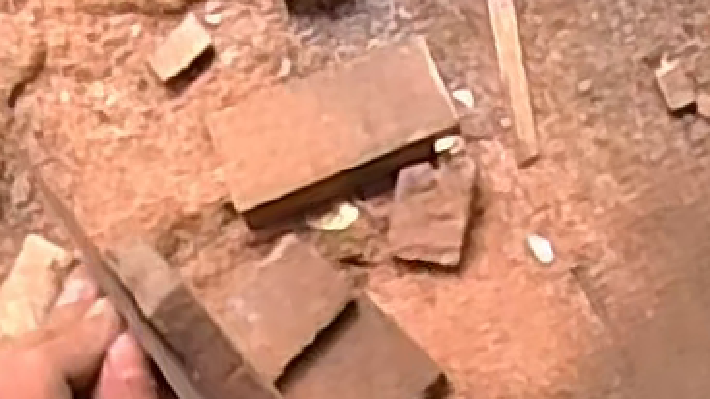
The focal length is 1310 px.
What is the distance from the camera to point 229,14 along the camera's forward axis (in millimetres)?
688

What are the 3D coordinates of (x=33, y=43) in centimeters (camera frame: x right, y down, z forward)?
(-16.6, -8.0, 67.3)

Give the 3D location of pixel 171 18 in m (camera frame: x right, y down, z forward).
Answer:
(-0.096, -0.094, 0.680)

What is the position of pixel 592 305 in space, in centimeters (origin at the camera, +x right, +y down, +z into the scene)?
(11.9, 5.3, 66.3)

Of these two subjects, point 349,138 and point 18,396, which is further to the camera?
point 349,138

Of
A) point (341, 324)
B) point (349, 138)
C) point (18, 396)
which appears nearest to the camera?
point (18, 396)

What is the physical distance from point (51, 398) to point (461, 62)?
14.24 inches

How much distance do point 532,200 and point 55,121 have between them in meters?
0.250

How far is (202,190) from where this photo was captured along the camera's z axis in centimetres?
67.3

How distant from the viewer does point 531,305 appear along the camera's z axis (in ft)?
2.177

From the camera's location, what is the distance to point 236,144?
65.7cm

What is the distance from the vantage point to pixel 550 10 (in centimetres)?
68.5

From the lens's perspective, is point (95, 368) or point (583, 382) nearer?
point (95, 368)

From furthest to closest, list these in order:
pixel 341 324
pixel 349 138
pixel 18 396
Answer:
pixel 349 138 → pixel 341 324 → pixel 18 396

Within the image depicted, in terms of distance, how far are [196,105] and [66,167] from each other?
0.245 ft

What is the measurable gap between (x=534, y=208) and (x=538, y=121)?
4.6cm

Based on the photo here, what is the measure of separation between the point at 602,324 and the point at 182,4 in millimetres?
269

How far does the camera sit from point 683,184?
0.671 meters

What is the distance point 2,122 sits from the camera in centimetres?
66.9

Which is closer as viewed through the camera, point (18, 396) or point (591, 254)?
point (18, 396)

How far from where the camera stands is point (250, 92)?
675mm

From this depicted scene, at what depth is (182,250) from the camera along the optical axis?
2.226ft

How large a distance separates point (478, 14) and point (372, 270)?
0.480 feet
